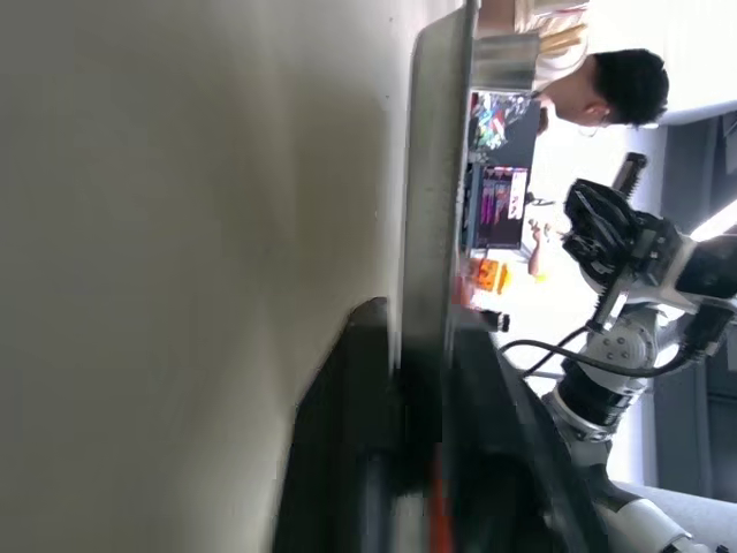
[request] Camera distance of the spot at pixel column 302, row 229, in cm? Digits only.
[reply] 12.0
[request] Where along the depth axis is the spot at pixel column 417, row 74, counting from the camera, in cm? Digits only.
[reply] 6.7
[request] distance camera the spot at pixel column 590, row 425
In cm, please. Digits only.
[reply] 43.1
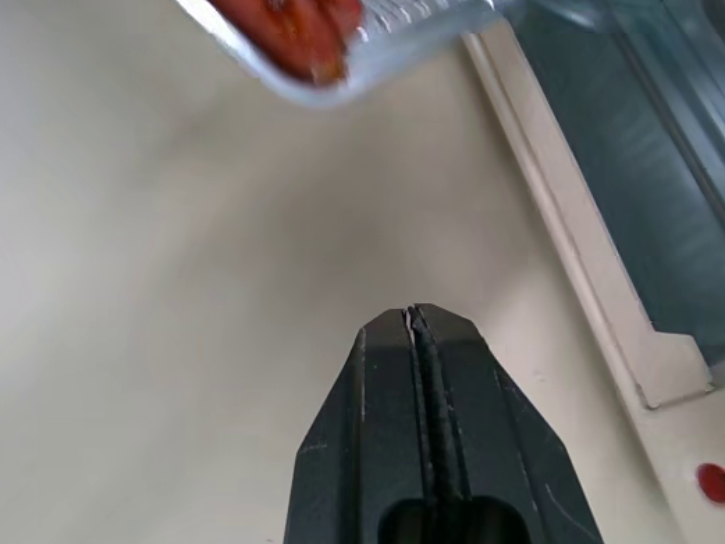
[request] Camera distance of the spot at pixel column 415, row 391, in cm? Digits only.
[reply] 7.0
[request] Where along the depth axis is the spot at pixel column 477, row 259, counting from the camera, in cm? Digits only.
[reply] 24.9
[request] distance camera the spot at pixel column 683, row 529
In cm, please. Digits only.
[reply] 20.0
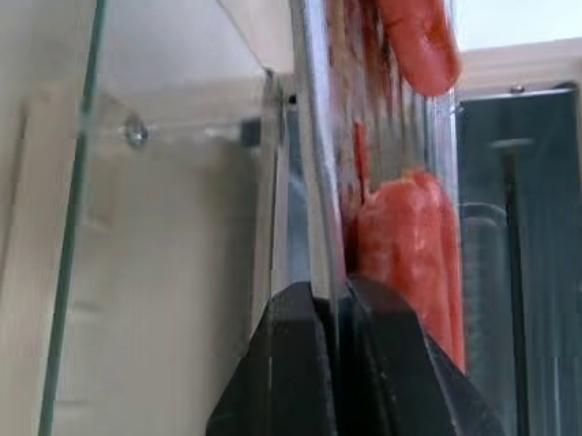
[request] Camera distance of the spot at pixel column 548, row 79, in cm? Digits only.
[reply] 25.2
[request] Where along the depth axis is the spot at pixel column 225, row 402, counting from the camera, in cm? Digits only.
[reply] 6.4
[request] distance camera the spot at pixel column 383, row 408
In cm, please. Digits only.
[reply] 6.0
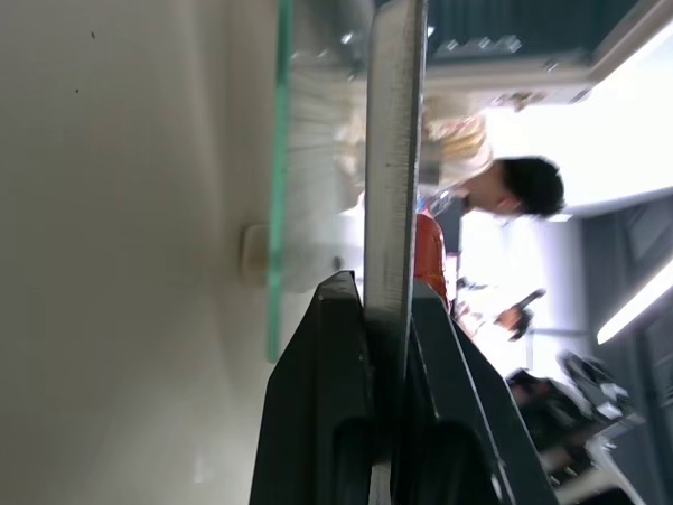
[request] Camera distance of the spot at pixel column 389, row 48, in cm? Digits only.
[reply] 6.3
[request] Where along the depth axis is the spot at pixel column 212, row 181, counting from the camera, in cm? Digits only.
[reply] 14.0
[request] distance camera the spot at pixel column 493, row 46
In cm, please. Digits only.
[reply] 31.9
